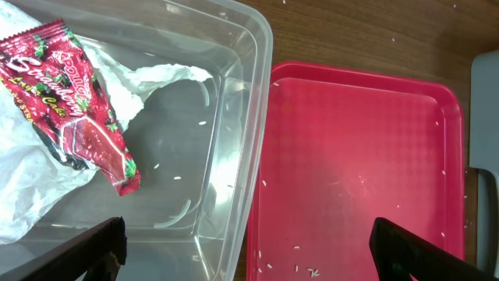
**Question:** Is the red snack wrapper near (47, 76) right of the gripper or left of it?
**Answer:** left

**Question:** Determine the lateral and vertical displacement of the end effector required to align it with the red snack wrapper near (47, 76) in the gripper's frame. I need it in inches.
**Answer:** 5.7 left, 1.4 up

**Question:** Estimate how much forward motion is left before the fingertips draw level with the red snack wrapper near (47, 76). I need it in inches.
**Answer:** 4.4

